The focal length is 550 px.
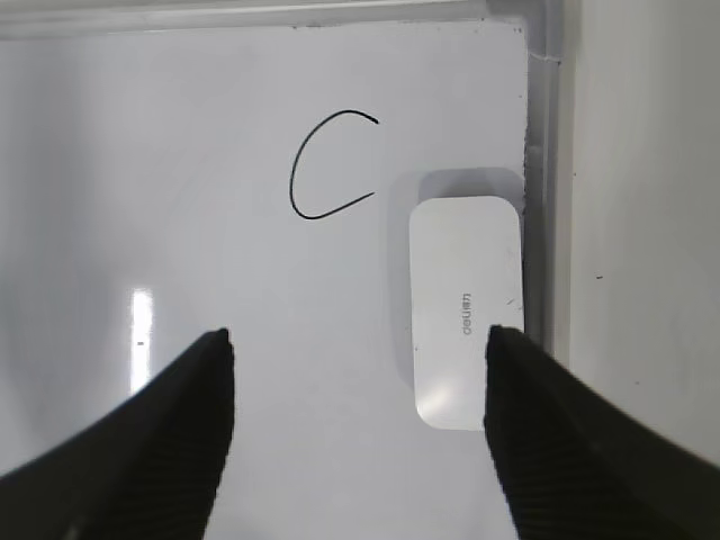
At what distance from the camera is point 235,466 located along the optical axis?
363 mm

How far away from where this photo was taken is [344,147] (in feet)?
1.124

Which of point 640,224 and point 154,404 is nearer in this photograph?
point 154,404

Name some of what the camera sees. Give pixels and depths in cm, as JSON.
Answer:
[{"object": "eraser", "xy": [464, 312], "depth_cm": 32.9}]

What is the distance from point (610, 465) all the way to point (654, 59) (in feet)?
1.018

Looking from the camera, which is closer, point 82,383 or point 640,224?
point 640,224

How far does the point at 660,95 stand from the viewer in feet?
1.036

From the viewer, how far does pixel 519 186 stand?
1.060 feet

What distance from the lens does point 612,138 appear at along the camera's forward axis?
32.1 centimetres

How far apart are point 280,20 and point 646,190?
240 millimetres

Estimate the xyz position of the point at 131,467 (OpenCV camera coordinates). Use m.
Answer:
(-0.030, 0.028, 0.071)

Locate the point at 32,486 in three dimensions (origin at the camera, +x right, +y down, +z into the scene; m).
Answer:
(-0.040, 0.029, 0.067)

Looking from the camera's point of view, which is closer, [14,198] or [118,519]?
[118,519]

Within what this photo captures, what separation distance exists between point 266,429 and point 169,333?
90mm

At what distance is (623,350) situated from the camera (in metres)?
0.324

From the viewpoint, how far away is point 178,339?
0.369 metres

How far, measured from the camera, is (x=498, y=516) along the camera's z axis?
333 millimetres

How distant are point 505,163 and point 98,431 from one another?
0.927ft
